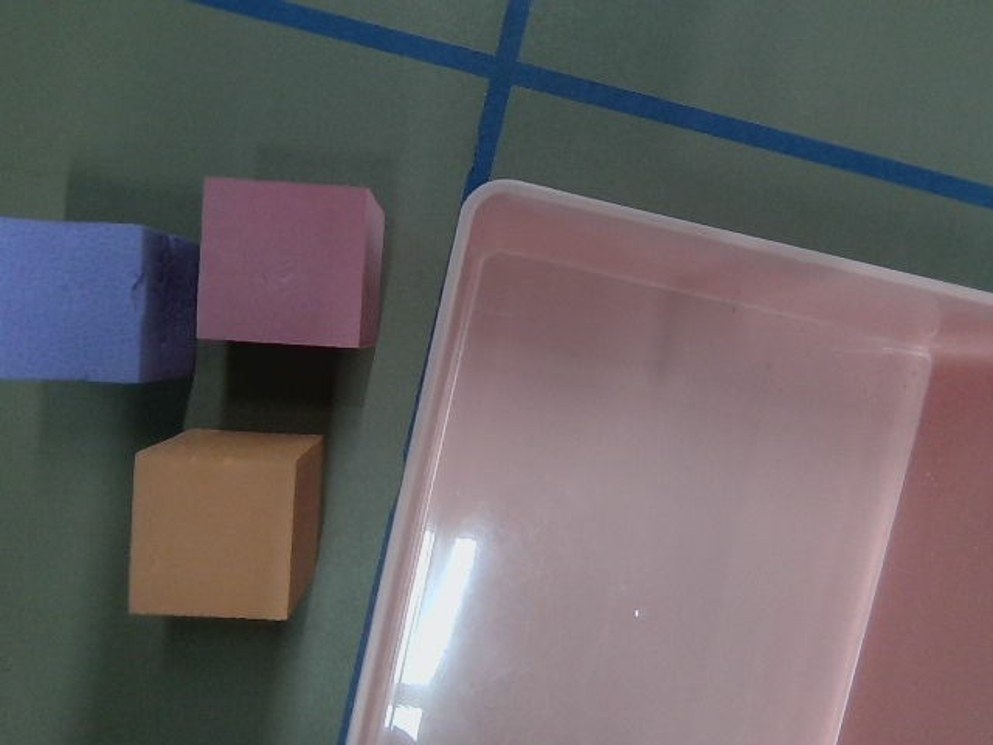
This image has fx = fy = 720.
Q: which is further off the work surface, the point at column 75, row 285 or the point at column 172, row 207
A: the point at column 75, row 285
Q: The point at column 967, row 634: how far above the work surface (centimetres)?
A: about 5.9 centimeters
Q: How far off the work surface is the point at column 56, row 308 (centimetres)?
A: about 6.0 centimeters
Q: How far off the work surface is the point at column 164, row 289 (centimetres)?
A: about 4.0 centimeters
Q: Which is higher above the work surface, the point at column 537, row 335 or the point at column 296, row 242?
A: the point at column 296, row 242
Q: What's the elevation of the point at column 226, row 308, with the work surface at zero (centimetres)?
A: about 5.6 centimeters
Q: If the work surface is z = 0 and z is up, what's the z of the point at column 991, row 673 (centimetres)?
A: about 7.3 centimeters
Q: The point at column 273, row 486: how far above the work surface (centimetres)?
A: about 5.9 centimeters
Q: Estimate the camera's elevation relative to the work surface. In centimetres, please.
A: about 33.3 centimeters
